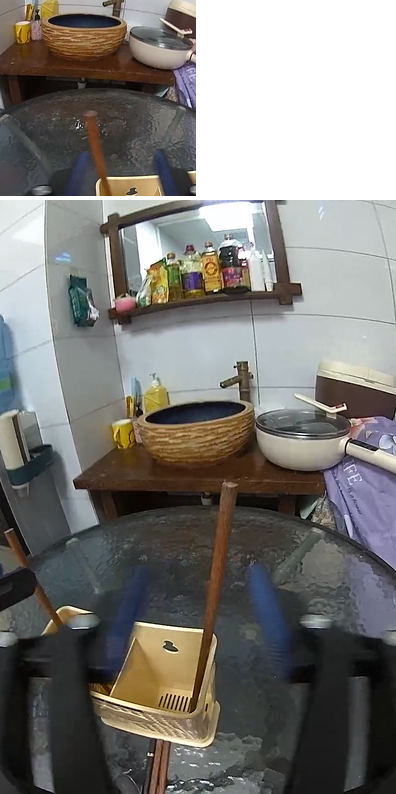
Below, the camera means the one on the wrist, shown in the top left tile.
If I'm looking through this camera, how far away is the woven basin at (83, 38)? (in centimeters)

71 cm

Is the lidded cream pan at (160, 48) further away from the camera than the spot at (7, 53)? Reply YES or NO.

NO

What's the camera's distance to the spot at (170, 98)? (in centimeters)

79 cm

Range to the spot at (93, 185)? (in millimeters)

345 mm

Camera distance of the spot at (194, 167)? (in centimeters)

38 cm

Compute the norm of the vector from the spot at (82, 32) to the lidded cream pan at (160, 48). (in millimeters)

301 mm

